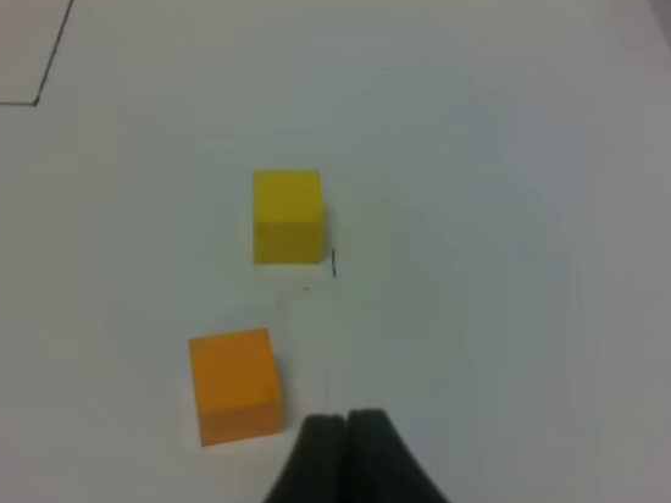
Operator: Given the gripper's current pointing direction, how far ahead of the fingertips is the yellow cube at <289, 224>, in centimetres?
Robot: 29.9
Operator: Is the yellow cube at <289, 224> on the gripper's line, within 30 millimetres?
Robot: No.
